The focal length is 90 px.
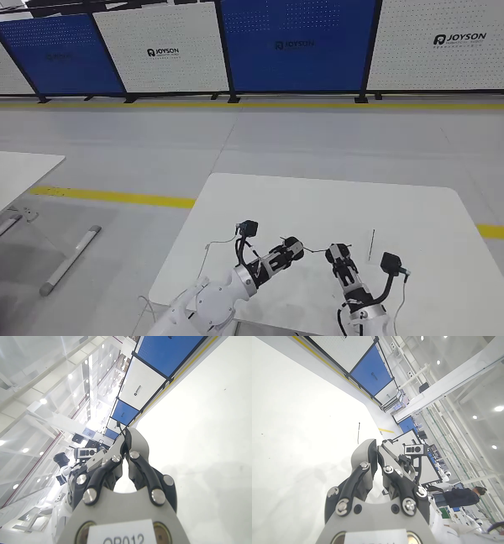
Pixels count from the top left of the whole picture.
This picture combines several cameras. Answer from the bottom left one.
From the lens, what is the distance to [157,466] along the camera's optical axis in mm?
292

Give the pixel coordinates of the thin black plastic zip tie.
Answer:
(118, 423)

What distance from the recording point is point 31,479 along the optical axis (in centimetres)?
644.2

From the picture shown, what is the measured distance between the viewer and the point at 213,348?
1236mm

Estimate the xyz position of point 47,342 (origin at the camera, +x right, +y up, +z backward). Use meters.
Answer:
(-4.527, 5.171, -4.849)

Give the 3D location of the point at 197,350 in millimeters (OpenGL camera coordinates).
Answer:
(1241, 1515, -1591)

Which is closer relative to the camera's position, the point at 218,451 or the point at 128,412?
the point at 218,451

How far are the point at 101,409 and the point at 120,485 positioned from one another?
8.586 m

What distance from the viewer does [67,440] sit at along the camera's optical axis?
25.223ft

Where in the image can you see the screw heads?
(157, 494)

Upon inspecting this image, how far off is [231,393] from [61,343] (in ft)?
28.858

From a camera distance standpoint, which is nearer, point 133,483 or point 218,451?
point 218,451

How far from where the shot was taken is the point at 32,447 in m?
6.287

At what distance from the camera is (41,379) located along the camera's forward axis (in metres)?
5.177

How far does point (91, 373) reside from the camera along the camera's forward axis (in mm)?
7255

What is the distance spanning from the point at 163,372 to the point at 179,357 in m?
0.359

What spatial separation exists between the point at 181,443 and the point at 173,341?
2.261 m

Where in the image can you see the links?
(145,472)

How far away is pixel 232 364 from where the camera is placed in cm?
21.1

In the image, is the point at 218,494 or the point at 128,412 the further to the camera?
the point at 128,412
